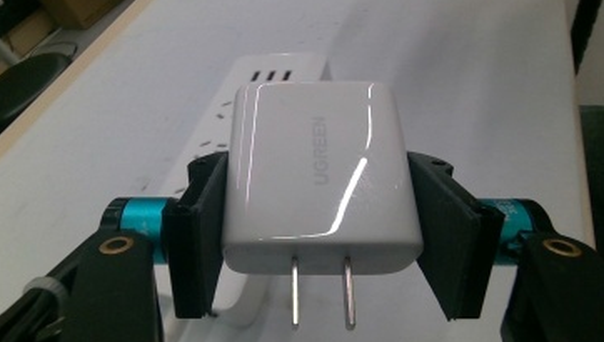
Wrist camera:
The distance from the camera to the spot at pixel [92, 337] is 2 inches.
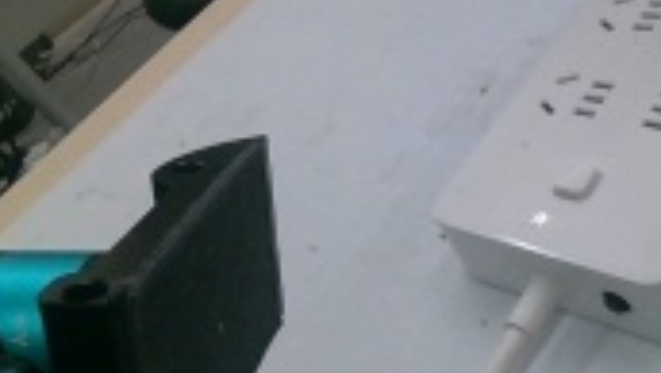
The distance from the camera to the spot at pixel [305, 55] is 17 inches.
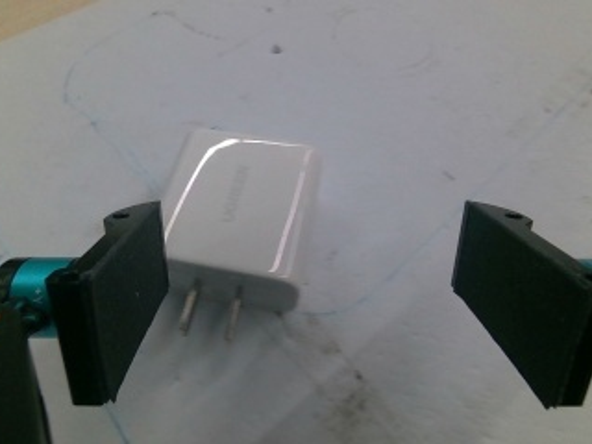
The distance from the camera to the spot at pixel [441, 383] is 5 inches.
